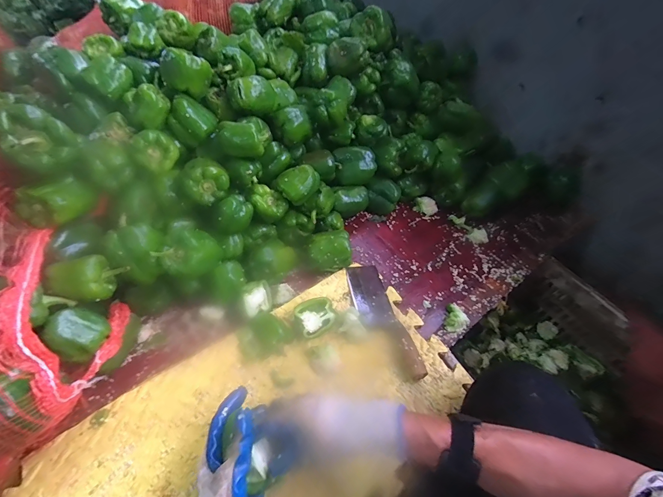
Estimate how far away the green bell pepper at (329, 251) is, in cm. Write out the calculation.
Edges: (306, 251), (352, 251)
Actual size ≈ 8.8 cm
Apparent size = 352 − 306 = 46 px
Focal length ≈ 310 px
Depth = focal length × actual size / apparent size = 310 × 8.8 / 46 = 59.3 cm
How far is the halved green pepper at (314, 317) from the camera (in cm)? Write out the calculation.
Edges: (295, 326), (334, 309)
Actual size ≈ 7.1 cm
Apparent size = √((334 − 295)² + (326 − 309)²) = 43 px
Depth = focal length × actual size / apparent size = 310 × 7.1 / 43 = 51.2 cm
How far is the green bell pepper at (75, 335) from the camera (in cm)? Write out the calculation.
Edges: (97, 312), (61, 359)
Actual size ≈ 7.9 cm
Apparent size = √((97 − 61)² + (359 − 312)²) = 59 px
Depth = focal length × actual size / apparent size = 310 × 7.9 / 59 = 41.5 cm
